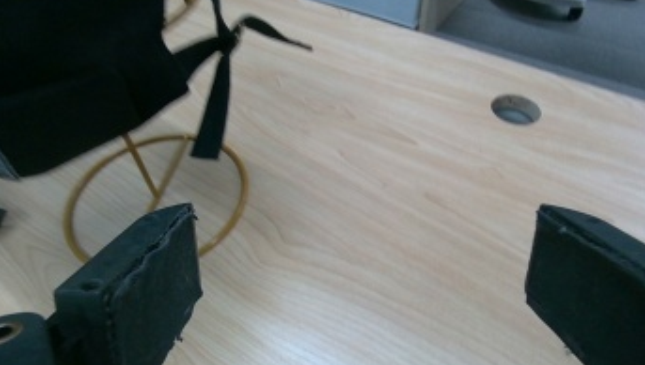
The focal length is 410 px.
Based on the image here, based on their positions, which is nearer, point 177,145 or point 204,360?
point 204,360

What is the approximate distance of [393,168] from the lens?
37.6cm

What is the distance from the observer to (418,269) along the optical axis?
0.307 m

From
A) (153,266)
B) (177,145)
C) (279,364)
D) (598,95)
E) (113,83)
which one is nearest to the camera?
(153,266)

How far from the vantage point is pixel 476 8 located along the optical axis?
179.3 cm

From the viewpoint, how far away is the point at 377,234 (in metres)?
0.329

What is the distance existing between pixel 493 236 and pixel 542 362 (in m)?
0.099

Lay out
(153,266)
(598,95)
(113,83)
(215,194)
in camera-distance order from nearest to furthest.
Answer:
1. (153,266)
2. (113,83)
3. (215,194)
4. (598,95)

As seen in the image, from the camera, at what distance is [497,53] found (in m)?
1.556

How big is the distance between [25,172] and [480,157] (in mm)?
345

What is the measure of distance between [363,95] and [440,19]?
4.716 ft

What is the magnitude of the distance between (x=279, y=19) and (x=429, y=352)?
18.51 inches

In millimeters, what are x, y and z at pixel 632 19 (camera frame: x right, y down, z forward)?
(1287, -675, 1695)

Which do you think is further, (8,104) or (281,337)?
(281,337)

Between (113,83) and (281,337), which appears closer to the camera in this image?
(113,83)

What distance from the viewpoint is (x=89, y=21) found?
17.2cm

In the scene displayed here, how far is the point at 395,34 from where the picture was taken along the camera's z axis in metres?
0.531

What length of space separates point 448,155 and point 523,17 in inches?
65.72

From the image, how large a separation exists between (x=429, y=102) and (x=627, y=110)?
20.2 centimetres

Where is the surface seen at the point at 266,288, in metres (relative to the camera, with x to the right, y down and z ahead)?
(-0.042, 0.079, 0.301)

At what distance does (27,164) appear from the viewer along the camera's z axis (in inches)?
6.83

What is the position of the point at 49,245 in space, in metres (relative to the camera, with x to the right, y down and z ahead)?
(-0.224, 0.052, 0.334)

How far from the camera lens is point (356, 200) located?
1.157 feet
